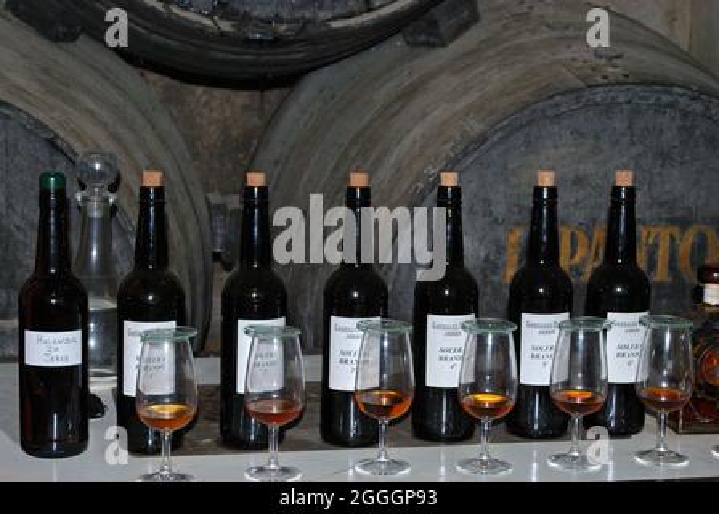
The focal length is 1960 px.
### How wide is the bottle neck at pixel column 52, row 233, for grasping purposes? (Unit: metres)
roughly 0.031 metres

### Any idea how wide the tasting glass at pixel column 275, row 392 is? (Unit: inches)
roughly 2.4 inches

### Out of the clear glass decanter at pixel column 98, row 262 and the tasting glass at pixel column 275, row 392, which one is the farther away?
That's the clear glass decanter.

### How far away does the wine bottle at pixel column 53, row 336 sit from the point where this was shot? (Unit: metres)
I'd estimate 2.093 metres.

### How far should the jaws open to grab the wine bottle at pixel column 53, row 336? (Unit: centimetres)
6.9 centimetres wide.

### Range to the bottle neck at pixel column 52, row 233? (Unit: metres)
Its depth is about 2.111 metres.

